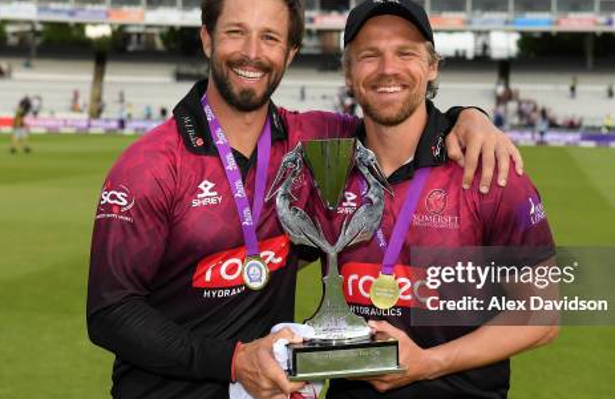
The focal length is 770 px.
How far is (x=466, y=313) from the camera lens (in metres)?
2.92

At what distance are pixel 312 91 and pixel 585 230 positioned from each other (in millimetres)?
34334

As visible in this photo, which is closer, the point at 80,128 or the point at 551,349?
the point at 551,349

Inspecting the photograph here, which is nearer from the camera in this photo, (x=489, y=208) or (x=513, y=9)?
(x=489, y=208)

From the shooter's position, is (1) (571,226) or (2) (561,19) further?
(2) (561,19)

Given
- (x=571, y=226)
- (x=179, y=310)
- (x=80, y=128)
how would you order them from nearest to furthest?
1. (x=179, y=310)
2. (x=571, y=226)
3. (x=80, y=128)

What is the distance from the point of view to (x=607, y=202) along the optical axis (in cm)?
1497

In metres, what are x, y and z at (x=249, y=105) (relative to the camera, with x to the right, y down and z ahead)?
(-0.23, -0.36, 3.00)

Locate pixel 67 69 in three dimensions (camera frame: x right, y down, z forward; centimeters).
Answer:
(-1479, -798, 4815)

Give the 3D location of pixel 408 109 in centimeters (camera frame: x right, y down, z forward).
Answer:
(39, -35, 297)

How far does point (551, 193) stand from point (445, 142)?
14.2 metres

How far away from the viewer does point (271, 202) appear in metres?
2.99

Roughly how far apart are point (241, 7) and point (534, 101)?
41562 millimetres

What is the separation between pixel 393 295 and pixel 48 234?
9.68 metres

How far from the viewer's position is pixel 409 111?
2.98 m

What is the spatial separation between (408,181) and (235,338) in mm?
890

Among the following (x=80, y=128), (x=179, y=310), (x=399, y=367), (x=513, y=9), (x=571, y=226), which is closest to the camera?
(x=399, y=367)

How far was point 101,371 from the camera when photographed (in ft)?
20.3

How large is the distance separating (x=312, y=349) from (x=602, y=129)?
123 feet

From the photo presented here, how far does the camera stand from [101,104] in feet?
144

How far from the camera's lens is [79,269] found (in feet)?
31.3

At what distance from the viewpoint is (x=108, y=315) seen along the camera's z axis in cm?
266

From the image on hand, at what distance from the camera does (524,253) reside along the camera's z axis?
9.15 feet
